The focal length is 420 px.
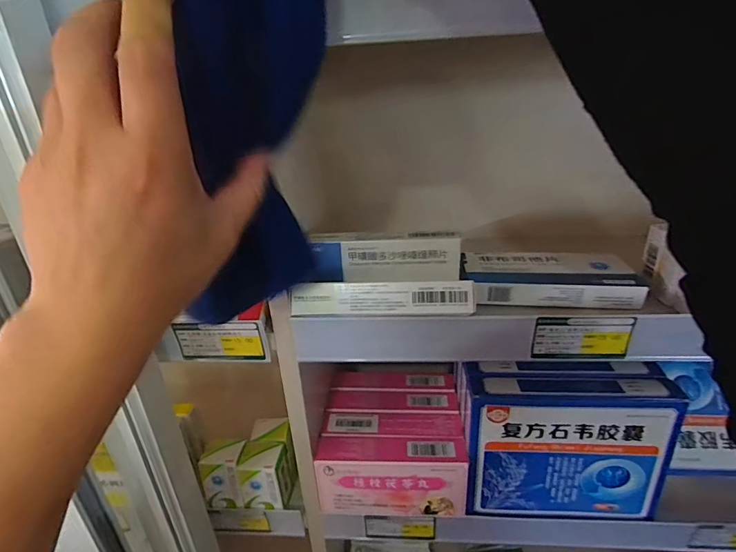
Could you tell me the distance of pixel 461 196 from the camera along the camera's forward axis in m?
0.490

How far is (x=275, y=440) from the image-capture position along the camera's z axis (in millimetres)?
431

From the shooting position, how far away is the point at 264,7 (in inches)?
7.61

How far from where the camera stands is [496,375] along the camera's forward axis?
0.381 m

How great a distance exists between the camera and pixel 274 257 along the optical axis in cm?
26.9

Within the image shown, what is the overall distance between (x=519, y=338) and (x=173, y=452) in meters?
0.299

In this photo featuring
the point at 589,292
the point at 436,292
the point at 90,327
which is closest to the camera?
the point at 90,327

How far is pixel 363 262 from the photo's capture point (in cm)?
34.3

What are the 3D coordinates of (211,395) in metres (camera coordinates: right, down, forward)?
(-0.222, 0.170, 0.595)

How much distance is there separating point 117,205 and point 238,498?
35.6cm

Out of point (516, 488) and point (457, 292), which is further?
point (516, 488)

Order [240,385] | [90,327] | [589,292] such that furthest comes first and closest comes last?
[240,385]
[589,292]
[90,327]

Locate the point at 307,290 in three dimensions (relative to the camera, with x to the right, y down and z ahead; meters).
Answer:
(-0.042, 0.010, 0.291)

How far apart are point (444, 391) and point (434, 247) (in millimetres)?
205

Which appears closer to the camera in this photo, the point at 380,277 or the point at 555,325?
the point at 555,325

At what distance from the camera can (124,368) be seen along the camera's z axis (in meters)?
0.188

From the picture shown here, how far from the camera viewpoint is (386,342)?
0.343m

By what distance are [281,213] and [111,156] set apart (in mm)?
111

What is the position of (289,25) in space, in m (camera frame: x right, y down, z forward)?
(-0.037, -0.120, 0.200)

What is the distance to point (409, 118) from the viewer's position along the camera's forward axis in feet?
1.445

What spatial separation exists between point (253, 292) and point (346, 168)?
24.6 centimetres

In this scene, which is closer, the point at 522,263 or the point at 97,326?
the point at 97,326

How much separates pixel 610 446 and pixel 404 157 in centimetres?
34.6
